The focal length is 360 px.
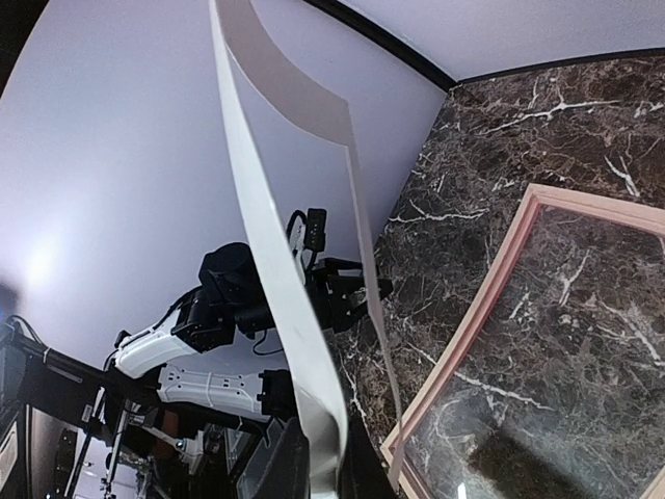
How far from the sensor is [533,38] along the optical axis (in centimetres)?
44.8

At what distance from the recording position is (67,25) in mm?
518

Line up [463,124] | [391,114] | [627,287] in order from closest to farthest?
[627,287], [463,124], [391,114]

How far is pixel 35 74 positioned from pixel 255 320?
27.92 inches

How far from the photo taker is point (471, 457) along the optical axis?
13.74 inches

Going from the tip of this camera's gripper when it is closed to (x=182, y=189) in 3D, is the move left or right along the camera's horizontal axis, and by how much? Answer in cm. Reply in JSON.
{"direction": "left", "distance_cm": 29.1}

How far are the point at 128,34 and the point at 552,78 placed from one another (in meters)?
0.803

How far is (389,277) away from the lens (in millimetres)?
680

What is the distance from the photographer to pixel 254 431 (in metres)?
0.865

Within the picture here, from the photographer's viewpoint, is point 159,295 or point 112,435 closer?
point 159,295

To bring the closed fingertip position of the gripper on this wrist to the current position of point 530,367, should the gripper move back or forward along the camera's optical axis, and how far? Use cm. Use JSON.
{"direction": "forward", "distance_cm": 24.4}

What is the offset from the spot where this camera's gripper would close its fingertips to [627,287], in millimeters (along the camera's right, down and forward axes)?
(304, -15, 172)

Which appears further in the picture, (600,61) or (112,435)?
(112,435)

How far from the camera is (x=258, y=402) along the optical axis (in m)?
0.581

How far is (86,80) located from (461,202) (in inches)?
30.46

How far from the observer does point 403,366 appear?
1.753 ft

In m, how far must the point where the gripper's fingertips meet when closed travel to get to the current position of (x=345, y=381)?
0.603

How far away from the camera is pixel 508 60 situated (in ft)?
1.799

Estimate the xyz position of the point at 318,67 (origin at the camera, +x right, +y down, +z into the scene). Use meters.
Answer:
(-0.010, -0.397, 0.705)

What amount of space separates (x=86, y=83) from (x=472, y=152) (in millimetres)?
777

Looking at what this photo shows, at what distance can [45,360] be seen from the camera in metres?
0.668

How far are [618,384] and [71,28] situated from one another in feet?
3.440

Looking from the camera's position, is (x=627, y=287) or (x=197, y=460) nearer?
(x=627, y=287)

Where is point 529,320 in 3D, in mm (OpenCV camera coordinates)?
(243, 83, 366)

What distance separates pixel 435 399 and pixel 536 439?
0.170 meters

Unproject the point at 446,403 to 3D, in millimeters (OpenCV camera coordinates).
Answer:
(164, 204, 425)

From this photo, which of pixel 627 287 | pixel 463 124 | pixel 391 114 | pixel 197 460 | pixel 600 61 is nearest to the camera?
pixel 627 287
